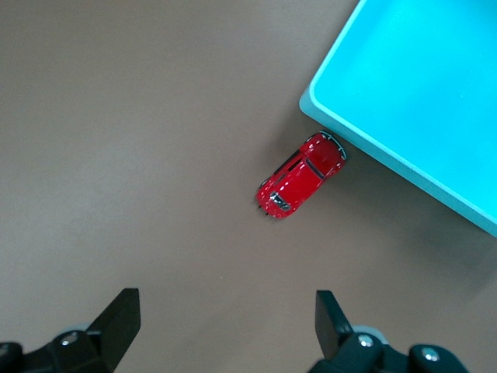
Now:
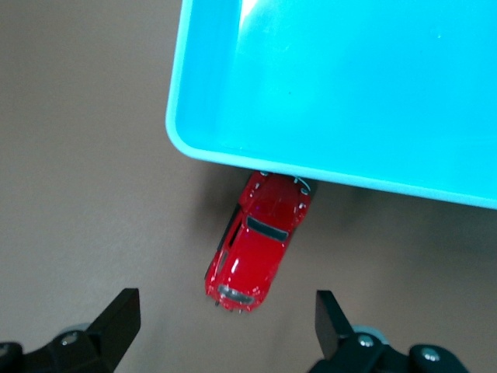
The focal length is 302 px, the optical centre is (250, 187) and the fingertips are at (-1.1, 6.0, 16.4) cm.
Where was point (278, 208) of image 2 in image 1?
[325, 160]
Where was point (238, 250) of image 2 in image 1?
[292, 174]
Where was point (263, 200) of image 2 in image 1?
[318, 152]
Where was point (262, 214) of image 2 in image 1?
[314, 159]
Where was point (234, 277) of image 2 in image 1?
[283, 190]
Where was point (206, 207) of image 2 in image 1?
[277, 144]
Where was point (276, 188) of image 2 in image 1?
[328, 148]
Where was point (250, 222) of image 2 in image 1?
[307, 161]
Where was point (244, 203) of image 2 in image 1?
[304, 149]
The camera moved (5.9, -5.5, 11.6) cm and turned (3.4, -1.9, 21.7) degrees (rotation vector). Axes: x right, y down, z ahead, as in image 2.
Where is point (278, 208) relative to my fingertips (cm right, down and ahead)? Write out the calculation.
Same point in image 1: (325, 160)
Lens distortion: small
Corrected for the turn = (325, 160) rotated by (-3.4, 1.9, -21.7) degrees = (323, 150)
Disparity in y = 150 - 208 = -58 px
Pixels from centre = 150 - 187 = -37 px
Depth = (focal length * move down - pixels from centre * move ahead) / disparity = (302 * (-5.5) - (-37) * 11.6) / (-58) = (-1661 - (-429.2)) / (-58) = -1231.8 / (-58) = 21.2 cm
Right of the camera = (x - centre x) * depth / focal length = (278 - 250) * 21.2 / 302 = 2.0 cm
Down from the camera = (y - centre y) * depth / focal length = (208 - 187) * 21.2 / 302 = 1.5 cm
Offset = (right, down, depth) - fingertips = (2.0, 1.5, 21.2) - (-1.1, 6.0, 16.4) = (3.1, -4.5, 4.8) cm
If I closed now, would that point be between the fingertips? no
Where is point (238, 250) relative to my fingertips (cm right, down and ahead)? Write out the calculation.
Same point in image 1: (292, 174)
Lens distortion: small
Corrected for the turn = (292, 174) rotated by (-3.4, 1.9, -21.7) degrees = (297, 175)
Disparity in y = 175 - 250 = -75 px
Pixels from centre = 175 - 187 = -12 px
Depth = (focal length * move down - pixels from centre * move ahead) / disparity = (302 * (-5.5) - (-12) * 11.6) / (-75) = (-1661 - (-139.2)) / (-75) = -1521.8 / (-75) = 20.3 cm
Right of the camera = (x - centre x) * depth / focal length = (238 - 250) * 20.3 / 302 = -0.8 cm
Down from the camera = (y - centre y) * depth / focal length = (250 - 187) * 20.3 / 302 = 4.2 cm
Offset = (right, down, depth) - fingertips = (-0.8, 4.2, 20.3) - (-1.1, 6.0, 16.4) = (0.3, -1.8, 3.9) cm
If I closed now, would that point be between the fingertips? no
